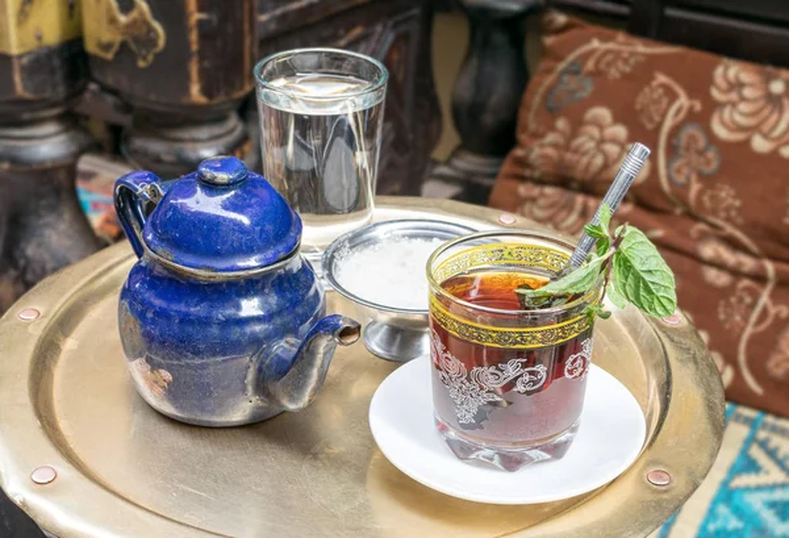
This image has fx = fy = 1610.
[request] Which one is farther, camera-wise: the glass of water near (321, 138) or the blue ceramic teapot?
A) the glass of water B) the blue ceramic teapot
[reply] A
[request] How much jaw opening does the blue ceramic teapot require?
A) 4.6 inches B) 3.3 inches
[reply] A
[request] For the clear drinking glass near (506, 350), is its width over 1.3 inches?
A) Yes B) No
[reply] A
